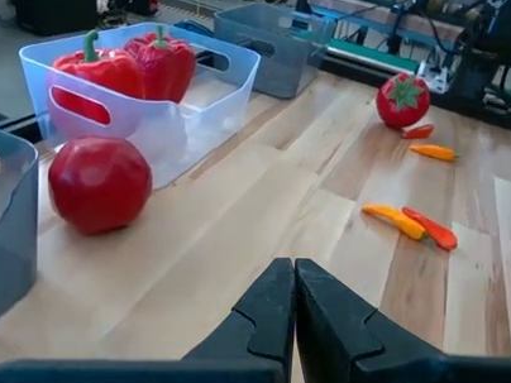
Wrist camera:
If you counted objects on each side of the photo's vertical midline, which side's count, right or left, would leave out the red pepper located at column 162, row 53?
right
Would a gripper starting at the right edge of the image have more or less risk of hitting the red pepper located at column 162, row 53 than one at the left edge?
less
In a top-to-bottom list of what's in the photo, would the red pepper located at column 162, row 53 be placed ahead of the tomato located at column 100, row 175?
yes
